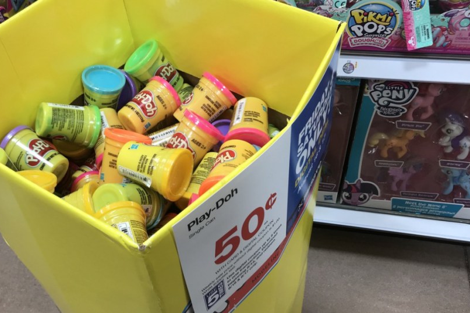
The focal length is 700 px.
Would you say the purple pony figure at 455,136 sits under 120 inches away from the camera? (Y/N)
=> Y.
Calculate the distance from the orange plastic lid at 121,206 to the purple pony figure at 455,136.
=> The orange plastic lid at 121,206 and the purple pony figure at 455,136 sit about 27.7 inches from each other.
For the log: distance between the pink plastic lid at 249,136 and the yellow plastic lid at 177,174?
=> The yellow plastic lid at 177,174 lies at a distance from the pink plastic lid at 249,136 of about 4.4 inches.
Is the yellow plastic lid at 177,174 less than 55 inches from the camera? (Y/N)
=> Y.
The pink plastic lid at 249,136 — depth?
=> Measured from the camera, the pink plastic lid at 249,136 is 36.1 inches away.
